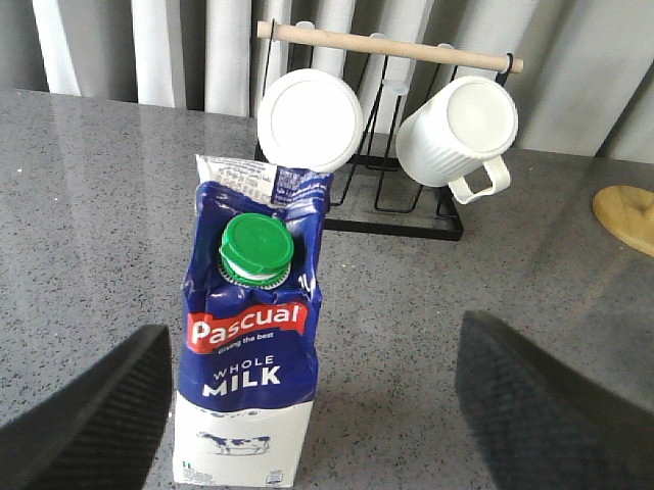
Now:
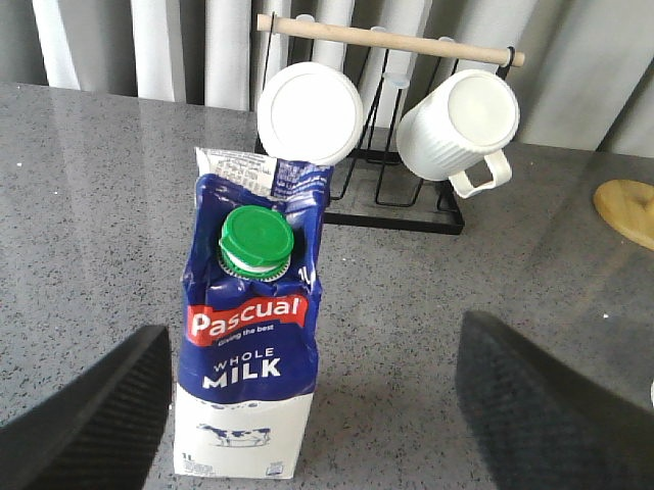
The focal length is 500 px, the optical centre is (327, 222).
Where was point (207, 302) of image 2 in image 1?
[208, 310]
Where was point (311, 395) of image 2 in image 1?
[310, 403]
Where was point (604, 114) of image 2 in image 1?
[603, 120]
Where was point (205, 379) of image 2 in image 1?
[205, 387]
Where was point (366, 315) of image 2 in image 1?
[365, 322]
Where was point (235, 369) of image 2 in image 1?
[235, 376]
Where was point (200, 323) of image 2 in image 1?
[201, 330]
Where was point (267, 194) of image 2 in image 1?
[267, 201]
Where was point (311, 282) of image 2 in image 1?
[310, 289]
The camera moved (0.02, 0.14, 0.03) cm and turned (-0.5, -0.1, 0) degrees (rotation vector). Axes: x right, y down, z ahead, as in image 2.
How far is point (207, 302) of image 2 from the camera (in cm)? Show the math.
Match in image 1: (208, 310)
Lens distortion: small
With the camera's turn undone = (208, 310) rotated by (0.5, 0.1, 0) degrees = (209, 305)
Disparity in y = 305 - 302 = 3 px, too small to triangulate
Depth ≈ 20.1 cm
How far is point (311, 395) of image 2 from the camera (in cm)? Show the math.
Match in image 1: (310, 403)
Lens distortion: small
With the camera's turn undone = (310, 403) rotated by (0.5, 0.1, 0) degrees = (311, 398)
Disparity in y = 398 - 395 = 3 px, too small to triangulate
Depth ≈ 25.5 cm
